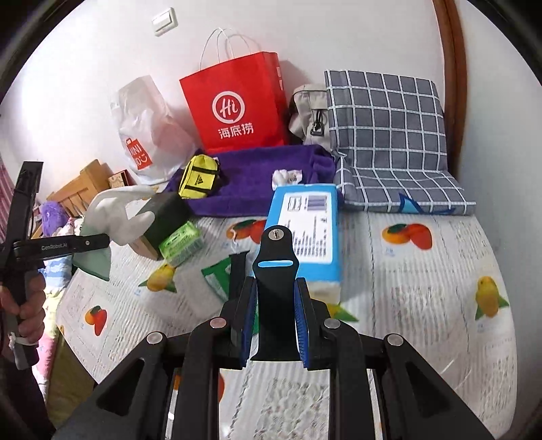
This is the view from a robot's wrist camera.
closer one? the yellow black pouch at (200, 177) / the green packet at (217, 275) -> the green packet
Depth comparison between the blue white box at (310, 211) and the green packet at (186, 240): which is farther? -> the green packet
